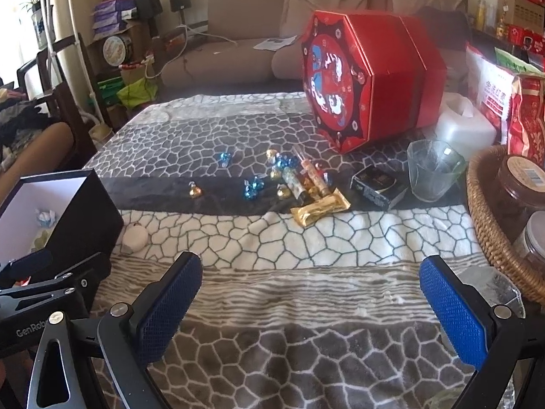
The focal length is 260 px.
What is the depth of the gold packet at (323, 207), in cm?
37.3
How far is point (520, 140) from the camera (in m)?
0.328
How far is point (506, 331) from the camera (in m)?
0.052
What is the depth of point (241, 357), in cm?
22.4
